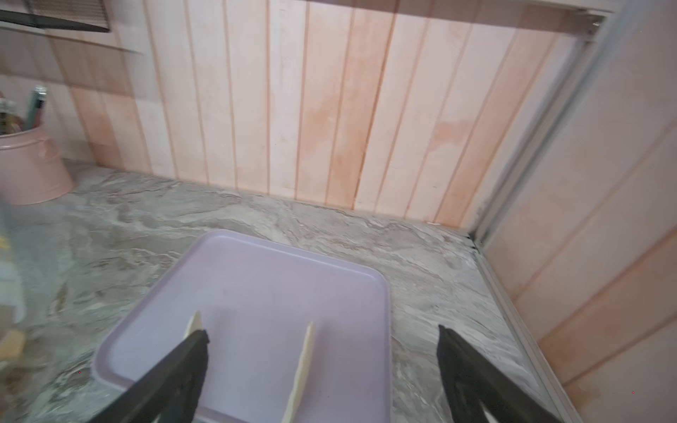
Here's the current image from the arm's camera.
To line up with the lilac tray seen at (259,287), the gripper must shift left.
Projected onto the approach axis, the distance from the fingertips to the lilac tray seen at (259,287) comes to 19.7 cm.
